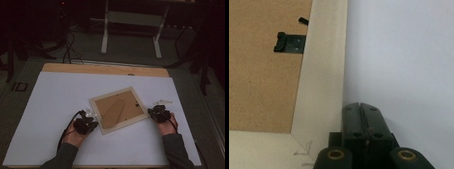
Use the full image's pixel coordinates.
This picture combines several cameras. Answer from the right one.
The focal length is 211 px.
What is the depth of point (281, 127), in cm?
10.2
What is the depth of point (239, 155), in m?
0.096
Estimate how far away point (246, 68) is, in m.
0.130
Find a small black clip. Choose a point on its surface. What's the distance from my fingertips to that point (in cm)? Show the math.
Where the fingertips would meet: at (354, 124), depth ≈ 11.2 cm
Small black clip: at (290, 42), depth ≈ 14.2 cm
Forward = object depth − fingertip depth = 14.2 − 11.2 = 3.0 cm
Right of the fingertips ≈ -4.1 cm
Down from the fingertips ≈ -5.3 cm
Distance = √(forward² + right² + down²) = √(3.0² + (-4.1)² + (-5.3)²) = 7.3 cm
